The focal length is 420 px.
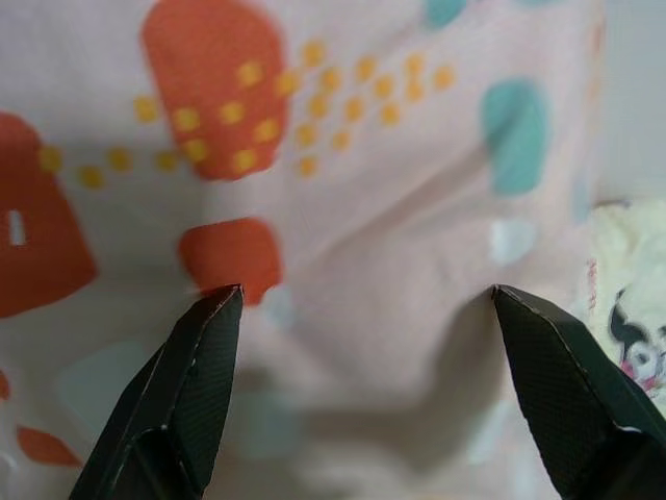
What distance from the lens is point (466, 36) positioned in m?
0.091

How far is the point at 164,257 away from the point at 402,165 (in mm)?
58

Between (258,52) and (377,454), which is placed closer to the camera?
(258,52)

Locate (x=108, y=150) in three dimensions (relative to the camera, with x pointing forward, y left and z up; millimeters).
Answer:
(85, 46, 19)

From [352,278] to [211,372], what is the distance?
0.131 ft

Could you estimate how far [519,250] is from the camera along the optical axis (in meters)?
0.111

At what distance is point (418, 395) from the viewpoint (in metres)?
0.115

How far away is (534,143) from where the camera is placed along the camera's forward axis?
10.2 cm

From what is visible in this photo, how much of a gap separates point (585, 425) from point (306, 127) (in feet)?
0.256

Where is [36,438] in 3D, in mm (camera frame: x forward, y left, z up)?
(108, 76, -49)

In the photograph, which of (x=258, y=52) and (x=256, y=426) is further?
(x=256, y=426)

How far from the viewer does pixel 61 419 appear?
107mm

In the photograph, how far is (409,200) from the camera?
0.100 metres

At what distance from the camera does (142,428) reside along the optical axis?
0.216ft

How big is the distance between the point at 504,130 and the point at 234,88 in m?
0.062

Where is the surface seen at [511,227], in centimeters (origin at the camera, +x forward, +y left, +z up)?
(10.8, -4.6, 0.4)

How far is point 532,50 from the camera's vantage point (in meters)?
0.096

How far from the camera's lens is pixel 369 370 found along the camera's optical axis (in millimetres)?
112

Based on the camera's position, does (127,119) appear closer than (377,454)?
Yes

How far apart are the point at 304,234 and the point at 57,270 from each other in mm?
55

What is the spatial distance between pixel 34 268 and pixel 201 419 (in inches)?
2.07
